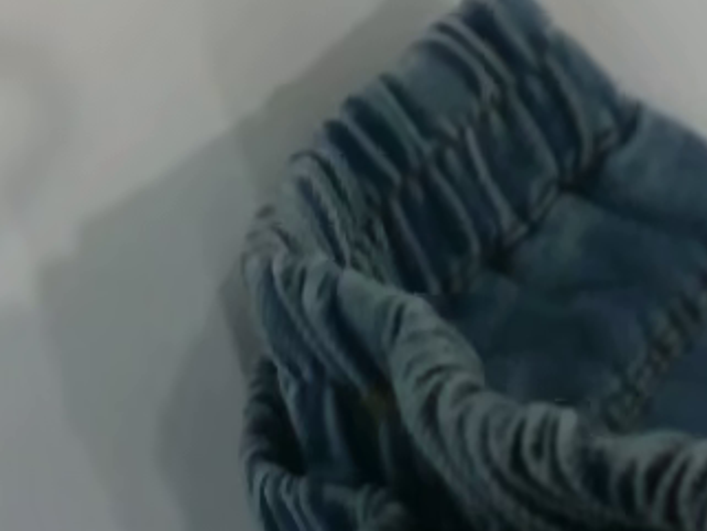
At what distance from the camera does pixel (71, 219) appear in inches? 9.2 inches
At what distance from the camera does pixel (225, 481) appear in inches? 9.7 inches
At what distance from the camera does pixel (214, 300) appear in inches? 9.7 inches
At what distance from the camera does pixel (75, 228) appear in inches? 9.3 inches
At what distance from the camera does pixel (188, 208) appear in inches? 9.7 inches
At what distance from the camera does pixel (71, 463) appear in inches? 9.2 inches
